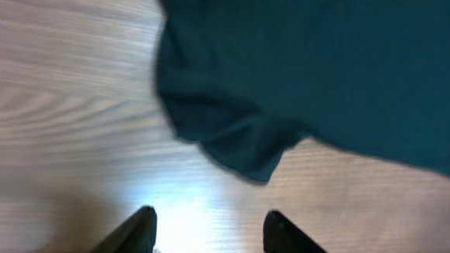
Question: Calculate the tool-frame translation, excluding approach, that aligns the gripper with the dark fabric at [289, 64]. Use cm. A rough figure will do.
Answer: right 9cm / up 1cm

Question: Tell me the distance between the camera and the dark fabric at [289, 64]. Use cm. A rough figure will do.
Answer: 29cm

